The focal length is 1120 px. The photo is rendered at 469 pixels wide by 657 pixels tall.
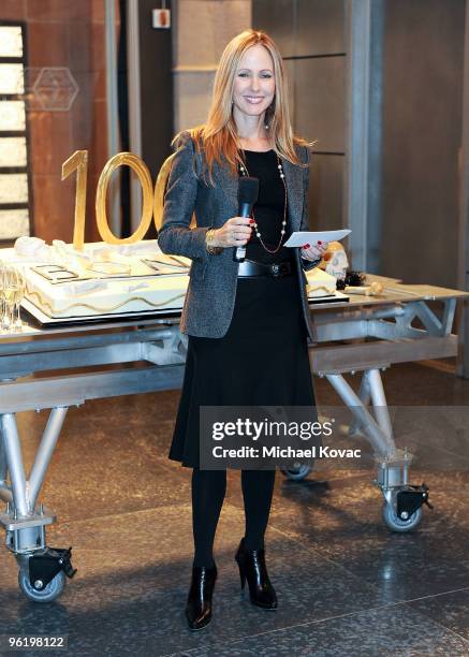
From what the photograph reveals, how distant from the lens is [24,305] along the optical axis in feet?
11.7

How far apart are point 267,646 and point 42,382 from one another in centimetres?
102

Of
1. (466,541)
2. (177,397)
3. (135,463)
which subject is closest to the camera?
(466,541)

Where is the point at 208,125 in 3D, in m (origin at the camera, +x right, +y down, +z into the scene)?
(-0.07, -0.57, 3.14)

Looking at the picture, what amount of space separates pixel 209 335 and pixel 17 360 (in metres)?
0.72

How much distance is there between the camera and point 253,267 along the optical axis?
10.2ft

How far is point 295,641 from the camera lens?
3127 millimetres

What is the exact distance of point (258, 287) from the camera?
3123 millimetres

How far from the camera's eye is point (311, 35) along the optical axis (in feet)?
23.0

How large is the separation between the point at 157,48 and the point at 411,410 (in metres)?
2.98

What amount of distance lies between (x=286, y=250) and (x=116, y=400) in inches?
119

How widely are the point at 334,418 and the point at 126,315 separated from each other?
6.00 feet

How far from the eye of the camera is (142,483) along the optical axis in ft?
15.0

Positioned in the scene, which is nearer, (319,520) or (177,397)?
(319,520)

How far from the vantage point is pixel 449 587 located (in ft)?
11.5

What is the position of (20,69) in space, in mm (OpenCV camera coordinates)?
(-1298, -1575, 6789)

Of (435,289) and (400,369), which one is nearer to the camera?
(435,289)

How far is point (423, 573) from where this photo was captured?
3.61m

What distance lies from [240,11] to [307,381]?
186 inches

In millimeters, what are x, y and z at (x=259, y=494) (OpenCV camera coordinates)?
(73, 488, 3287)

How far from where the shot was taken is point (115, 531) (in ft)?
13.1

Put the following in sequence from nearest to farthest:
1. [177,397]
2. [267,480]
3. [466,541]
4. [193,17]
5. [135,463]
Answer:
[267,480] < [466,541] < [135,463] < [177,397] < [193,17]

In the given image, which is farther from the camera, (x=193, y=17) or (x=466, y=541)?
(x=193, y=17)
